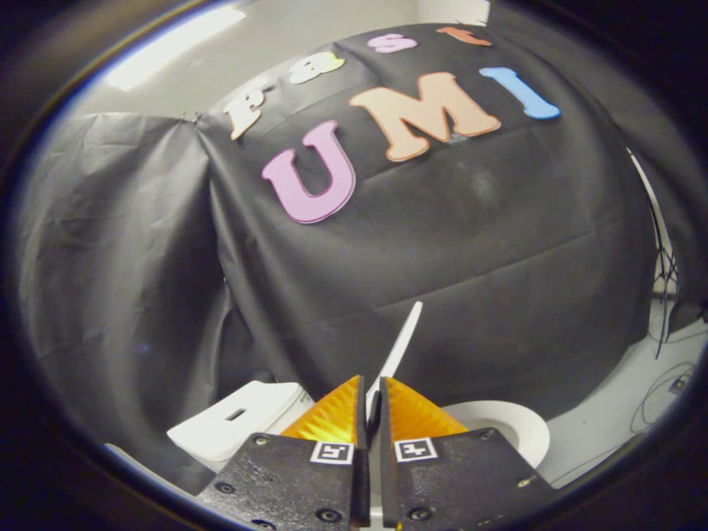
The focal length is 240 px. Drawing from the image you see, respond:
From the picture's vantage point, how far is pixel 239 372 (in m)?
0.532

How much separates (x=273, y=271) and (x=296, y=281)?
8.6cm

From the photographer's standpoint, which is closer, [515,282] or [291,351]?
[515,282]

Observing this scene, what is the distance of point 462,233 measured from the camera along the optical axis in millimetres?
480

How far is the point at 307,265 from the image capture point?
64.1 cm

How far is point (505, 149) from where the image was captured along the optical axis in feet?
1.346

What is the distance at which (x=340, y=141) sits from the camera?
580mm

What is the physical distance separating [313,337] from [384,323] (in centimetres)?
21.5

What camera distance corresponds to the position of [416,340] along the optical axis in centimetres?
52.9

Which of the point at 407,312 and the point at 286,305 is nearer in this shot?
the point at 407,312

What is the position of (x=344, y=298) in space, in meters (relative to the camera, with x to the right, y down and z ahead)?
(-0.026, 0.095, 0.600)

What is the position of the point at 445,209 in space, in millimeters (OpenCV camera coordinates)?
(203, -145, 490)

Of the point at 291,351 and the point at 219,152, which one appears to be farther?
the point at 219,152

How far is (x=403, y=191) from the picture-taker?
1.724 feet

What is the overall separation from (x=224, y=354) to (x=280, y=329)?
195mm

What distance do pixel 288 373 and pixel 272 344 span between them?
0.357 feet

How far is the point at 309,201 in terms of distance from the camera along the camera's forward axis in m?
0.634
